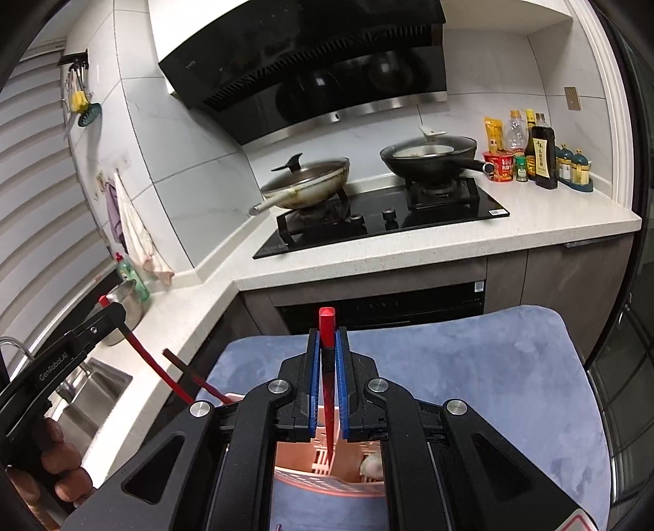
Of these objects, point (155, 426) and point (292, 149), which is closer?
point (155, 426)

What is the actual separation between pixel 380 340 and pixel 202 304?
1.582 feet

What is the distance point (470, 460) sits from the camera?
0.042m

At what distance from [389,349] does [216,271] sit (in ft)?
2.091

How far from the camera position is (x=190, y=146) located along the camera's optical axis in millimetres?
725

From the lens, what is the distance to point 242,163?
1031 mm

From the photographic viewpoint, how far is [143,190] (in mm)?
594

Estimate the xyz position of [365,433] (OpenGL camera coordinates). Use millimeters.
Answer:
(11, -47, -63)

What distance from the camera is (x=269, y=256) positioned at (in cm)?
75.2

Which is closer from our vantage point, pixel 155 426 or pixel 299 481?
pixel 299 481

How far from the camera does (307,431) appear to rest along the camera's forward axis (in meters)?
0.063

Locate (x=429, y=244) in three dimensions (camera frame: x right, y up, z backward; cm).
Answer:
(22.8, 6.7, -54.1)

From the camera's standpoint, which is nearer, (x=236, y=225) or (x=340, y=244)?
(x=340, y=244)

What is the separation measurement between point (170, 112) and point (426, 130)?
850 millimetres

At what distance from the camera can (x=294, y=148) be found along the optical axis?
3.350 feet

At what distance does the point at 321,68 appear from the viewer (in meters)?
0.664

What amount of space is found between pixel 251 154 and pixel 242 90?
380 mm
